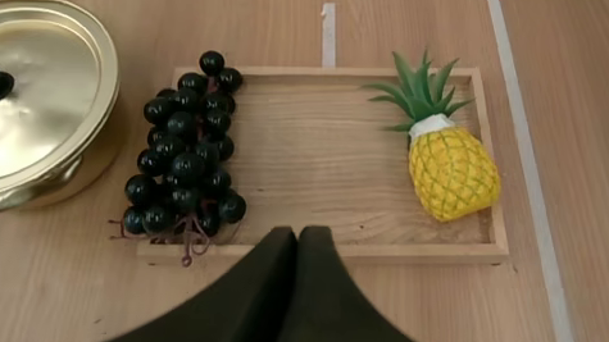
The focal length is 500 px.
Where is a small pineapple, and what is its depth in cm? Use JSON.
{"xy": [457, 179], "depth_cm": 33.4}
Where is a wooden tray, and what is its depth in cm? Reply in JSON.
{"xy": [314, 160], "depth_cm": 39.9}
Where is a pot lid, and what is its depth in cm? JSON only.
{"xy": [28, 60], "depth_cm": 36.3}
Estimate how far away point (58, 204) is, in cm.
38.6
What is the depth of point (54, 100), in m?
0.349
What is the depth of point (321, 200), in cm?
38.3
